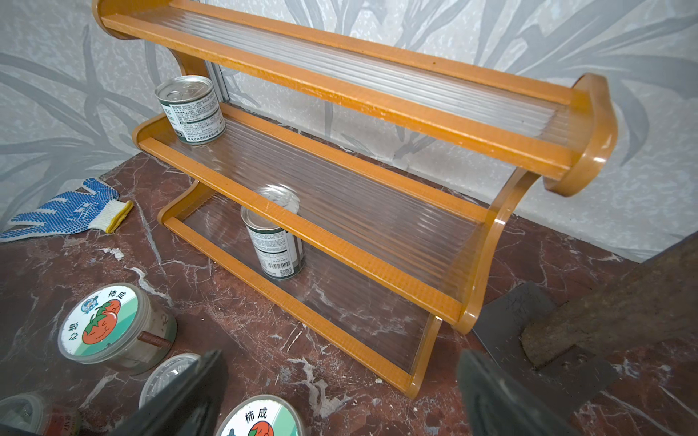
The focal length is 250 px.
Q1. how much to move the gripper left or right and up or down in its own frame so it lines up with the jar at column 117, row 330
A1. 255mm to the left and 141mm down

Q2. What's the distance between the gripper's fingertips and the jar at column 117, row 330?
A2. about 320mm

